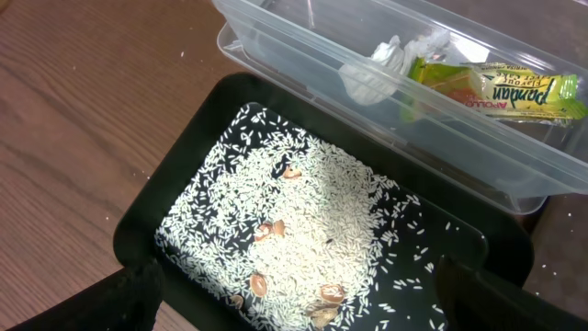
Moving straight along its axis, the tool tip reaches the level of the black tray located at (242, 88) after 20.5cm.
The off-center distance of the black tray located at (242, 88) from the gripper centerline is 4.9cm left.
